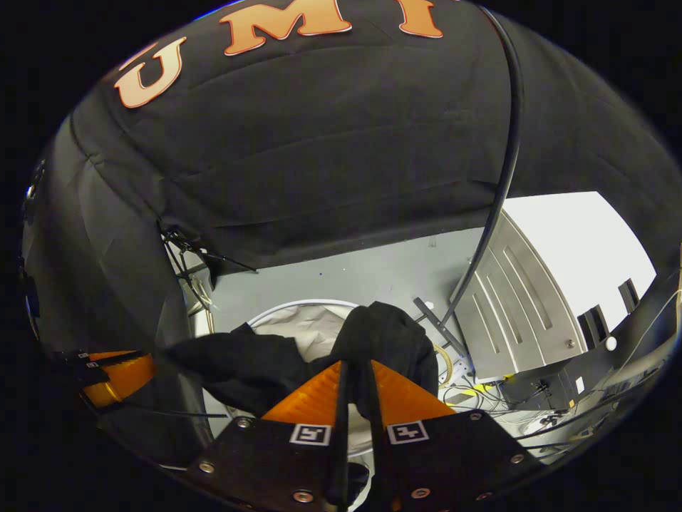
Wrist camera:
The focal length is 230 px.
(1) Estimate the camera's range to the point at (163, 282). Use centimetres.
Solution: 77.2 centimetres
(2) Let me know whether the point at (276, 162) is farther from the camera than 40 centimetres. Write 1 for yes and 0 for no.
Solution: 1
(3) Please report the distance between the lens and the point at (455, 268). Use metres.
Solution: 1.092 metres
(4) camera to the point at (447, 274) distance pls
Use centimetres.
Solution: 108.1 centimetres
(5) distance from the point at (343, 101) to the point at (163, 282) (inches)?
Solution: 41.8 inches
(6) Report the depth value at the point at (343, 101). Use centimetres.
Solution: 55.8 centimetres
